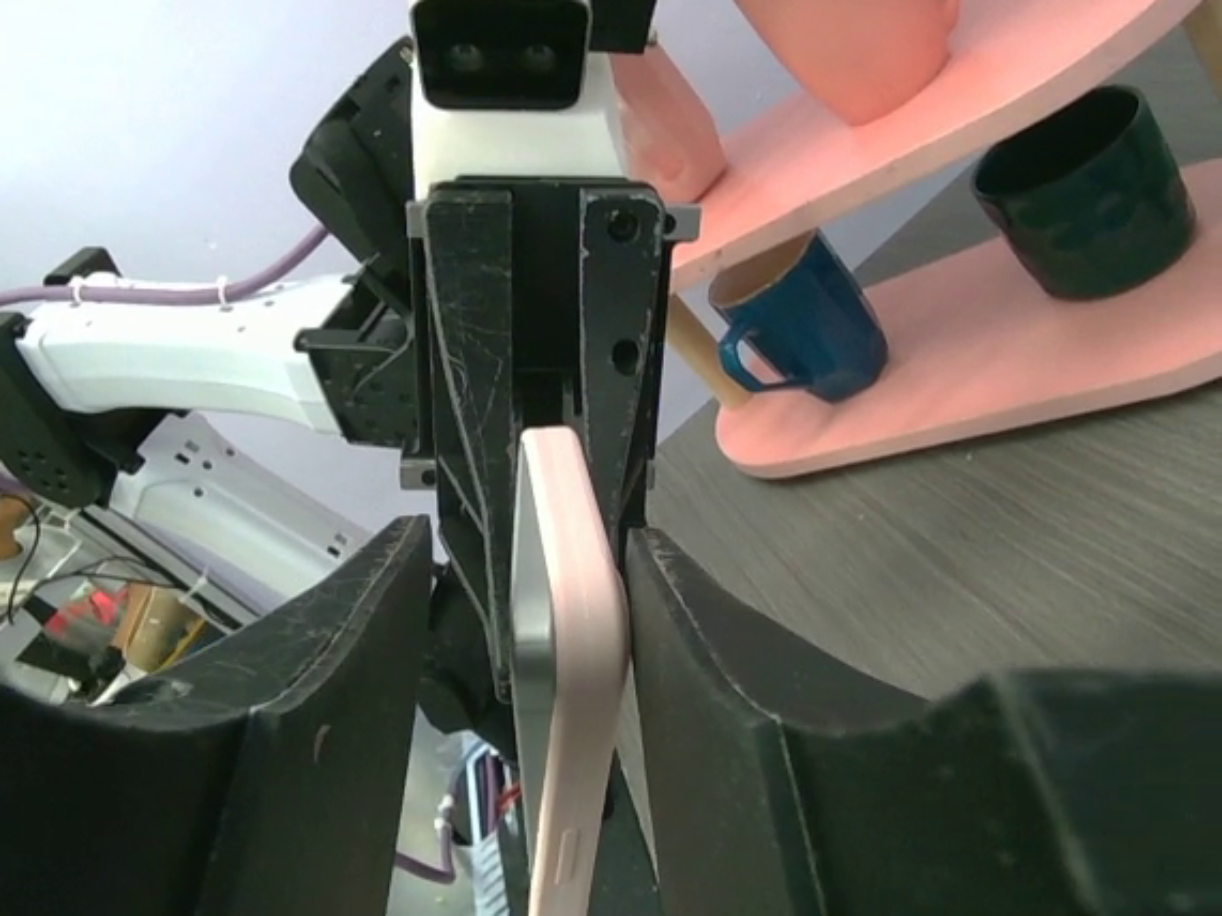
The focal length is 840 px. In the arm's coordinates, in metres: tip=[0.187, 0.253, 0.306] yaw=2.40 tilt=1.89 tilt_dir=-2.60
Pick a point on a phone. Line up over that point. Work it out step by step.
Phone: pixel (572, 645)
Where the gripper would land: (532, 551)
Offset right in the image: about 0.003 m
Offset up in the image: about -0.022 m
Image right, in the arm's axes = (cos(yaw), sin(yaw)) = (cos(2.40), sin(2.40)) = (-0.737, 0.675)
Image up, in the arm's axes = (-sin(yaw), cos(yaw)) = (-0.675, -0.737)
Move = offset right * image right + offset up * image up = 0.003 * (-0.737, 0.675) + (-0.022) * (-0.675, -0.737) = (0.013, 0.018) m
Target = tip + move = (0.187, 0.253) + (0.013, 0.018) = (0.200, 0.271) m
Length of the move = sqrt(0.013^2 + 0.018^2) = 0.022 m
Lined up already (within 0.02 m)? 0.022 >= 0.02, so no
